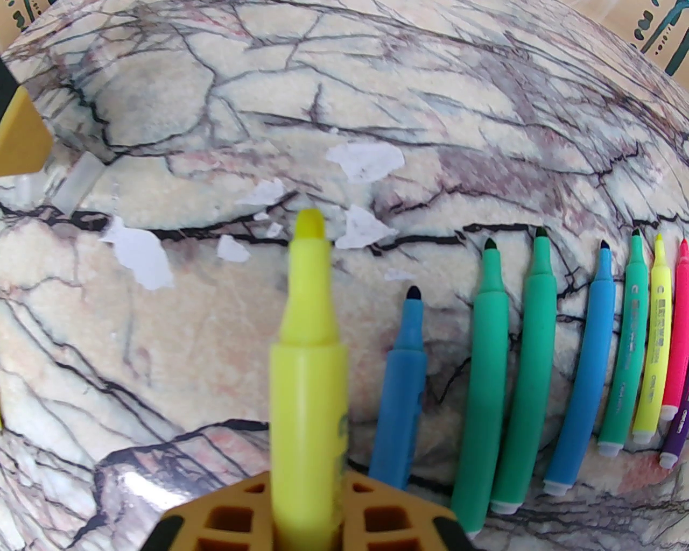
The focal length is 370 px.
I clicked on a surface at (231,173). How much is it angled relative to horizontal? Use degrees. 0
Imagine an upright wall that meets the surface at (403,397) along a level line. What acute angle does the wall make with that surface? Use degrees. 70
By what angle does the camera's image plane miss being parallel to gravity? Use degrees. 71
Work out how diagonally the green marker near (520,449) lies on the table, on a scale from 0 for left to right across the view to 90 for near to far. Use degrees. 78
